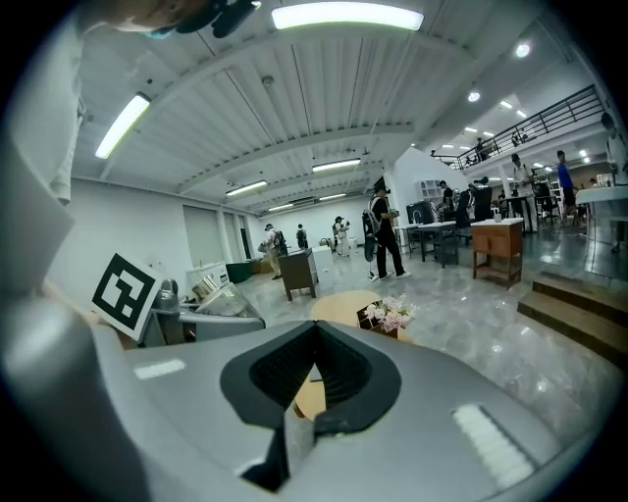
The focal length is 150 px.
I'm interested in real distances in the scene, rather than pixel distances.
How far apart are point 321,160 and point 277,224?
2.488 meters

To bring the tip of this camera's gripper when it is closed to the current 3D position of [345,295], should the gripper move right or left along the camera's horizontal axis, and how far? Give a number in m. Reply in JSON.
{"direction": "right", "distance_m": 0.242}

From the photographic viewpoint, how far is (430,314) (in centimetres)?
114.0

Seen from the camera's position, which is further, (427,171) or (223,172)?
(427,171)

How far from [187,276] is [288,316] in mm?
2956

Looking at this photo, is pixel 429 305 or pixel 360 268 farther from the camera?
pixel 360 268

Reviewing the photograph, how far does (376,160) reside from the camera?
3.606m

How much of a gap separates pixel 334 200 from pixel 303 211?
1069mm

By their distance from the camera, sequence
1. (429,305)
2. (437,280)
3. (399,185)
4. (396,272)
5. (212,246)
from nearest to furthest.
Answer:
1. (429,305)
2. (437,280)
3. (396,272)
4. (399,185)
5. (212,246)

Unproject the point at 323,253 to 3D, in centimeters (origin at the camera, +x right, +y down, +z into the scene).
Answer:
(17.7, 9.6, 364.3)

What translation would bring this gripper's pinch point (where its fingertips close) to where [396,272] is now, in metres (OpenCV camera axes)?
(1.318, 0.313, 2.115)

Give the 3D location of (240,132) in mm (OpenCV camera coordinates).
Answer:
(-1166, -1813, 1799)

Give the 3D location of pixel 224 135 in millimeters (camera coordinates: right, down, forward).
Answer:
(-1416, -1756, 1730)

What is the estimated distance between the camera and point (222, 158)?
226.7 centimetres

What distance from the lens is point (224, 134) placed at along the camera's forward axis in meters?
1.708

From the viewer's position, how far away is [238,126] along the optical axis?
1.660 metres

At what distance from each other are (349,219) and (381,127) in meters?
2.927

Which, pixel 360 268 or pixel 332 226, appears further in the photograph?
pixel 332 226

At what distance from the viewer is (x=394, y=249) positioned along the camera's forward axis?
7.118 ft

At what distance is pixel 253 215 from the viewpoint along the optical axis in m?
4.849

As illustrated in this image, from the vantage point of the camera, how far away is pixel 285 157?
9.479 ft

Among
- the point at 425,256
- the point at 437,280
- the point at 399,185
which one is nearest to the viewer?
the point at 437,280

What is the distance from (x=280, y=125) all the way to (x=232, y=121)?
72.2cm

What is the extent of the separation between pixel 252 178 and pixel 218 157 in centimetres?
133.0

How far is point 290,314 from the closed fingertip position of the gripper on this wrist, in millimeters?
1926

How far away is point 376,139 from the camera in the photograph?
2598mm

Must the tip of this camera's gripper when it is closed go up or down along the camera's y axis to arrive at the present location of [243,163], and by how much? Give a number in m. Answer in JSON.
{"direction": "up", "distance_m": 1.692}
